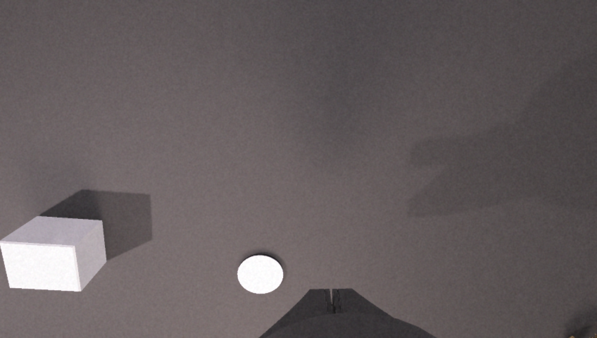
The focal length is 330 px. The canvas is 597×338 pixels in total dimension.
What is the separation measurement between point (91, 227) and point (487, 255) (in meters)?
0.213

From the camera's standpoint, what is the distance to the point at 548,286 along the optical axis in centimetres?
19.7

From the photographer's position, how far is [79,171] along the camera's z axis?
6.42 inches

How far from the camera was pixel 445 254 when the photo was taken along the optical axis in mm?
187

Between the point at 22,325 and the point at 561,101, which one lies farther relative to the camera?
the point at 22,325

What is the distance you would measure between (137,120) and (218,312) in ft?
0.385

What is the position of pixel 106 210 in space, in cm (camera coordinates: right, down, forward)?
(-9.9, 2.1, 17.0)

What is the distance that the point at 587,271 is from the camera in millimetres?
195

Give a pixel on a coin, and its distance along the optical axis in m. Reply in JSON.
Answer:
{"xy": [260, 273], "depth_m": 0.184}

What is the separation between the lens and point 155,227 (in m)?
0.175

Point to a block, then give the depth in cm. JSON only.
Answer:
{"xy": [54, 253], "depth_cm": 14.9}

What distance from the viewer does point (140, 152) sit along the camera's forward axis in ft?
0.528

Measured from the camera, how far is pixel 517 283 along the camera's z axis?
0.196m

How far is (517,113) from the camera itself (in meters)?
0.161

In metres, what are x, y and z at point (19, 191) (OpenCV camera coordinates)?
(-0.140, 0.011, 0.165)

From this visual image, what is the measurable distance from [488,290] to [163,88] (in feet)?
0.692

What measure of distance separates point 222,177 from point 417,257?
4.61 inches

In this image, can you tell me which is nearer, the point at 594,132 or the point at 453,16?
the point at 453,16

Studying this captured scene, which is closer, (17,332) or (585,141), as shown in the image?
(585,141)
